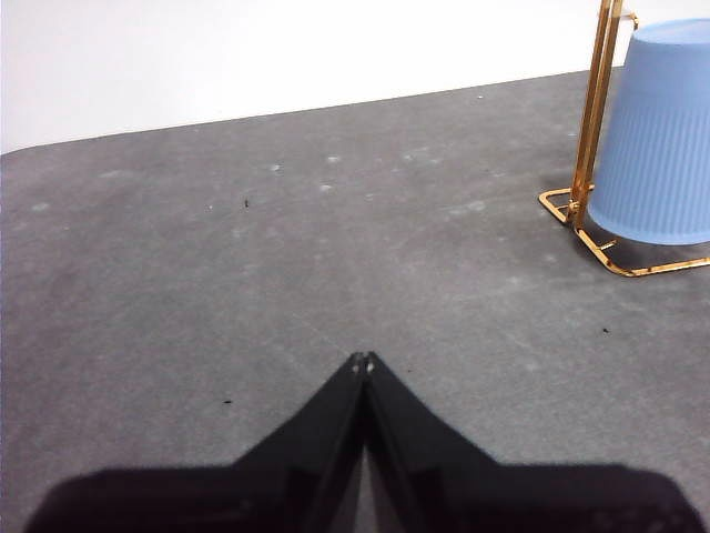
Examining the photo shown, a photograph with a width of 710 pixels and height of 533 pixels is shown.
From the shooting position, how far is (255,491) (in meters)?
0.05

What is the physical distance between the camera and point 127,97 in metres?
0.66

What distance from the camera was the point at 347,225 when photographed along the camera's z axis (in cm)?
42.1

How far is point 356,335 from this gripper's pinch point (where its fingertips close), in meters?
0.17

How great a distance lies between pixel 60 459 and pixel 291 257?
0.20m

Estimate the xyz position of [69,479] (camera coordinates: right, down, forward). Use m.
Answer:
(-0.140, 0.101, 0.241)

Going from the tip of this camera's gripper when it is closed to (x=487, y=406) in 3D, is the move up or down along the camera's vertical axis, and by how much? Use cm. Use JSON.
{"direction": "down", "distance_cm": 4.4}

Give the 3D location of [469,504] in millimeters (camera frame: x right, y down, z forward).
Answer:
(11, 24, 52)

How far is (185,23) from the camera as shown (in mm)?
625

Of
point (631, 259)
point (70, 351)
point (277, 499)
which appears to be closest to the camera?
point (277, 499)

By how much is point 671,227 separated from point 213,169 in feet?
1.42

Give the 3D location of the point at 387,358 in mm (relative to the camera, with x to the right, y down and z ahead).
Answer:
(14, 52, 289)

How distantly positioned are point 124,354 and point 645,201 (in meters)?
0.32

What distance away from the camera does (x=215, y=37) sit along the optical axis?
63.9cm

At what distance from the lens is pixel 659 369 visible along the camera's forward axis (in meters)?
0.27

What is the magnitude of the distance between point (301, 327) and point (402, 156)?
280 millimetres

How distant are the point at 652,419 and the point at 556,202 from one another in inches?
8.72

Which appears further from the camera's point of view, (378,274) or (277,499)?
(378,274)

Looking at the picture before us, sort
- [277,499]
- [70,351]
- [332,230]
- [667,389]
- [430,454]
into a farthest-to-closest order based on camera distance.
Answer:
[332,230] → [70,351] → [667,389] → [430,454] → [277,499]

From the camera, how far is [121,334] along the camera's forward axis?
0.33m

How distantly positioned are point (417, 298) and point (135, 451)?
18.4 cm

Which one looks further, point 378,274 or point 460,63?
point 460,63

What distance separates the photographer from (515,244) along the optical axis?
375 mm

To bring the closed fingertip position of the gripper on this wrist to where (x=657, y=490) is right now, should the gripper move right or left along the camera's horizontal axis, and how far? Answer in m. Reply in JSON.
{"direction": "right", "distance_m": 0.031}

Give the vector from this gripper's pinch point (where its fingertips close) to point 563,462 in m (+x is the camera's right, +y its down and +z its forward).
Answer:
(0.089, 0.060, 0.093)

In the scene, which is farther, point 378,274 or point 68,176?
point 68,176

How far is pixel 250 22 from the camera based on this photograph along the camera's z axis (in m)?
0.64
